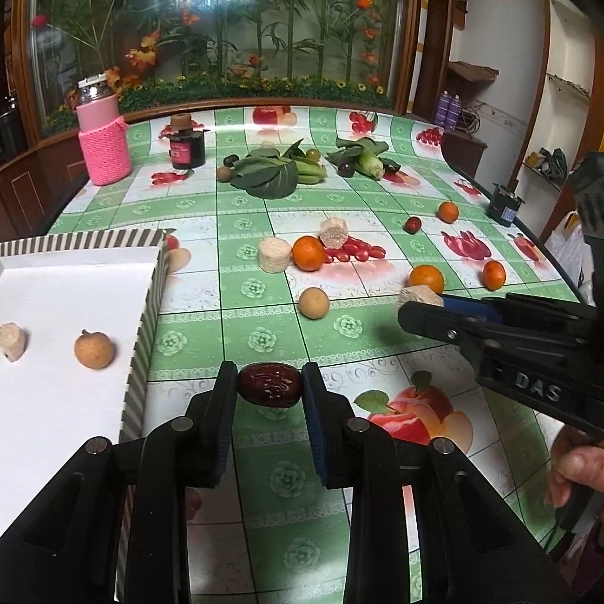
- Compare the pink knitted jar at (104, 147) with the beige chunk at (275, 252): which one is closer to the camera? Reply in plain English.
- The beige chunk is nearer the lens.
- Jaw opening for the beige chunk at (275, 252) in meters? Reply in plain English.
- I'd put it at 0.028 m.
